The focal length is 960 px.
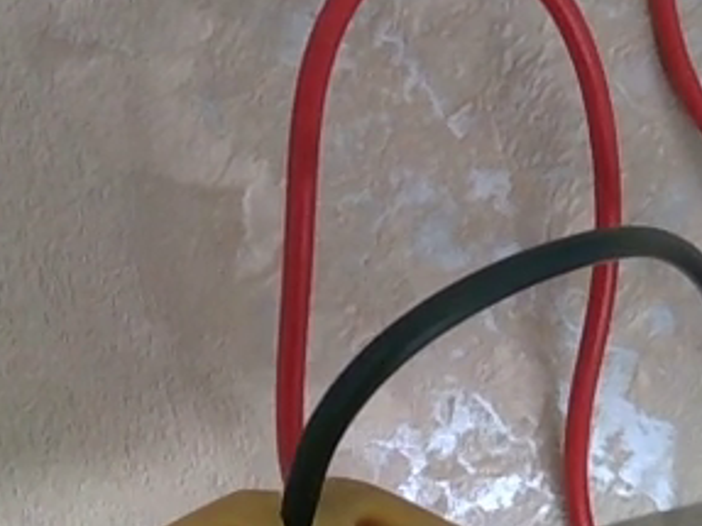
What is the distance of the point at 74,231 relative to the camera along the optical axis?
0.400ft

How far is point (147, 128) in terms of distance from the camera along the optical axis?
12.2 centimetres

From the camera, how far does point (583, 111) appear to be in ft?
0.44

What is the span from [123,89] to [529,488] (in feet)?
0.26

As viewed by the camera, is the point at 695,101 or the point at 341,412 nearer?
the point at 341,412

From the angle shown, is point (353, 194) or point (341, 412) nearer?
point (341, 412)

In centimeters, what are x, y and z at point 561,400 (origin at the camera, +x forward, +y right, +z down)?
(13.9, 2.9, 1.9)

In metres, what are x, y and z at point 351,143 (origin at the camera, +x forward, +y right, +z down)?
(0.128, 0.000, -0.016)

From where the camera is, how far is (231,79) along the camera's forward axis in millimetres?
124

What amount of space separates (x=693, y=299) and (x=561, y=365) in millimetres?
22

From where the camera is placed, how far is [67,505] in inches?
4.94

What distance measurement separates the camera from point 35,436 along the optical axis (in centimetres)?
12.4

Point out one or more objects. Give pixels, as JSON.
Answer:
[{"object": "black cable", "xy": [485, 285]}]

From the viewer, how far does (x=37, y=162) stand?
0.12 meters

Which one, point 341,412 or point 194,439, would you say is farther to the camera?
point 194,439

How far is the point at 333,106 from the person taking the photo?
0.13m

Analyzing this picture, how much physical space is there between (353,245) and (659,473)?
5.6cm
